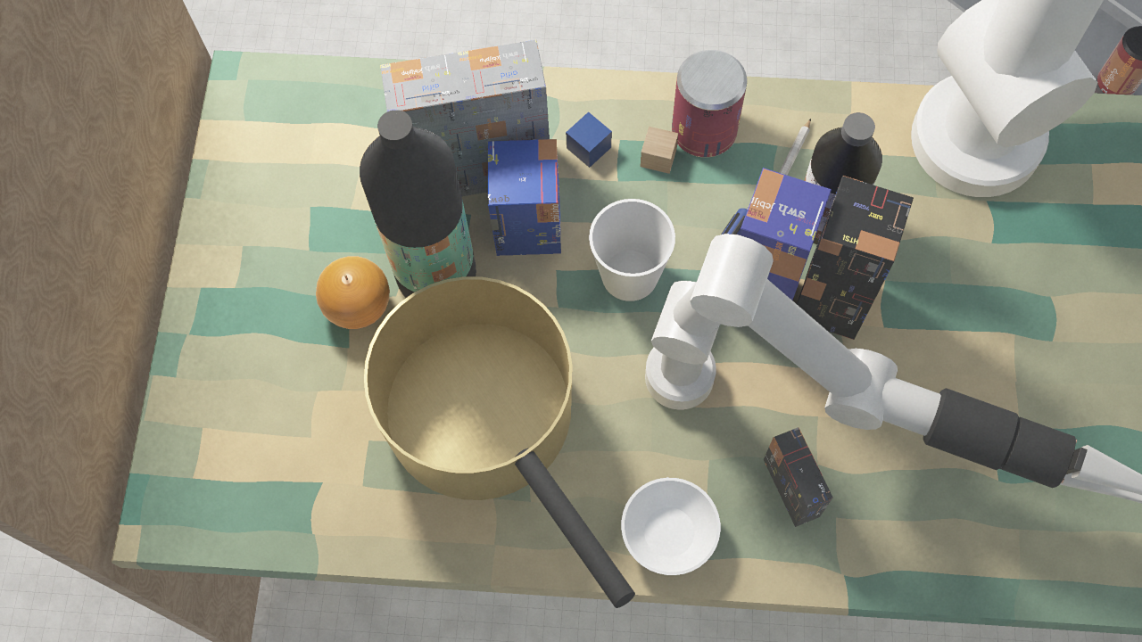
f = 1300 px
Please tell me the depth of the box located at (797, 477) as seen from the camera. In feet, please. Format: JSON
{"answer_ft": 4.1}

Which is nearest the camera out of the can located at (708, 102) and the point at (459, 38)? Format: JSON
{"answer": "can located at (708, 102)"}

distance camera the cup located at (632, 247)
In feet, please. Format: JSON
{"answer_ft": 4.6}

Give me the range from the camera to the point at (662, 532). In feet, please. Format: JSON
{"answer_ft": 4.3}

If I'm looking through this camera, how far away is the point at (1132, 473), in feet? Format: JSON
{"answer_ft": 3.8}

Tell which is farther away: the point at (2, 463) or the point at (719, 81). Format: JSON
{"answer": "point at (719, 81)"}

